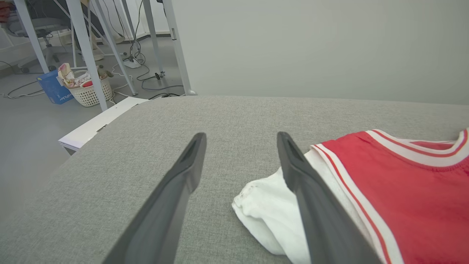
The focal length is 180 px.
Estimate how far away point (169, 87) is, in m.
1.316
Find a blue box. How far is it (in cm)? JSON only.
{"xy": [55, 88], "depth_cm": 114.2}
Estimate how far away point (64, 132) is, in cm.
94.7
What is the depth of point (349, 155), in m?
0.204
